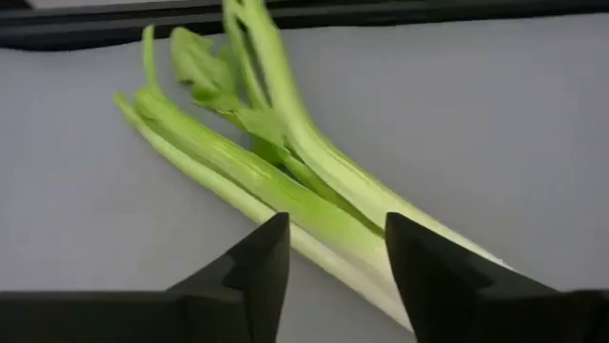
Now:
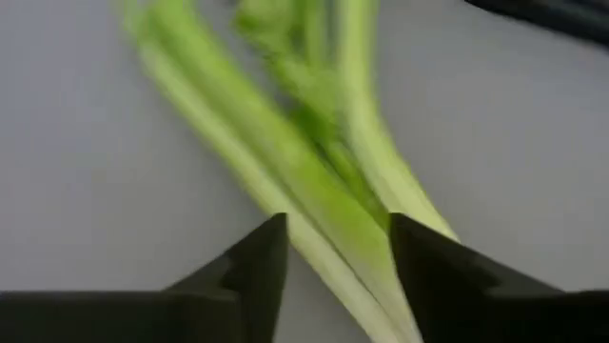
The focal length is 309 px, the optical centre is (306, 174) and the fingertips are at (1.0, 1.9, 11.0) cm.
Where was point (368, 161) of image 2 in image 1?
[318, 166]
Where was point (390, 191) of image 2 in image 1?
[345, 186]
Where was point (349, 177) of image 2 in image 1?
[311, 184]
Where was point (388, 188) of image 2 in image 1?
[342, 184]
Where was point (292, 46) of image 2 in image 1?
[240, 100]
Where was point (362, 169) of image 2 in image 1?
[316, 174]
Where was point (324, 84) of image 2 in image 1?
[267, 117]
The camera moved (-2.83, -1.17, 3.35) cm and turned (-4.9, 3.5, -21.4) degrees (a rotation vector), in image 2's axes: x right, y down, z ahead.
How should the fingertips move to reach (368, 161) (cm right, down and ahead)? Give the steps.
In image 1: (318, 166)
Lens distortion: small
Without the rotation = (318, 166) rotated by (4.9, -3.5, 21.4) degrees = (307, 142)
Shift in x = 307 - 368 = -61 px
Pixels from centre = 307 - 306 = 1 px
Depth = (focal length * move right - pixels from centre * move ahead) / shift = (309 * (-2.83) - 1 * 3.35) / (-61) = (-874.47 - 3.35) / (-61) = -877.82 / (-61) = 14.4 cm
Right of the camera = (x - centre x) * depth / focal length = (368 - 306) * 14.4 / 309 = 2.9 cm
Down from the camera = (y - centre y) * depth / focal length = (161 - 174) * 14.4 / 309 = -0.6 cm
Offset = (right, down, depth) - fingertips = (2.9, -0.6, 14.4) - (1.0, 1.9, 11.0) = (1.9, -2.5, 3.4) cm
Between the fingers? no
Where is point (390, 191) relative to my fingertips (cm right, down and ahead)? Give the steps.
In image 1: (345, 186)
Lens distortion: small
Without the rotation = (345, 186) rotated by (4.9, -3.5, 21.4) degrees = (324, 170)
Shift in x = 324 - 390 = -66 px
Pixels from centre = 324 - 306 = 18 px
Depth = (focal length * move right - pixels from centre * move ahead) / shift = (309 * (-2.83) - 18 * 3.35) / (-66) = (-874.47 - 60.3) / (-66) = -934.77 / (-66) = 14.2 cm
Right of the camera = (x - centre x) * depth / focal length = (390 - 306) * 14.2 / 309 = 3.9 cm
Down from the camera = (y - centre y) * depth / focal length = (191 - 174) * 14.2 / 309 = 0.8 cm
Offset = (right, down, depth) - fingertips = (3.9, 0.8, 14.2) - (1.0, 1.9, 11.0) = (2.9, -1.1, 3.2) cm
Between the fingers? no
